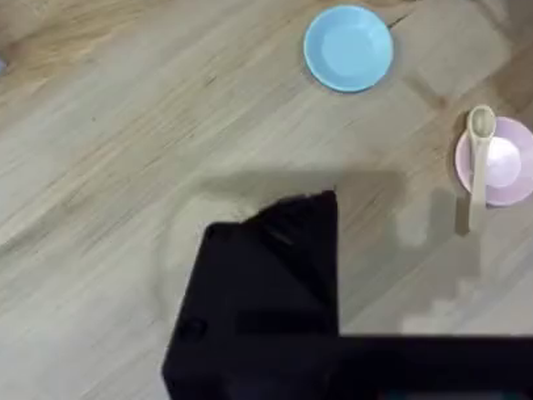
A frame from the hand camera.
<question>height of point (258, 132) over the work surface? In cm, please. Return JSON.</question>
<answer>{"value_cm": 0.0}</answer>
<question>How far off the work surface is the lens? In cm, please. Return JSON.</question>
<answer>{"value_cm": 41.5}</answer>
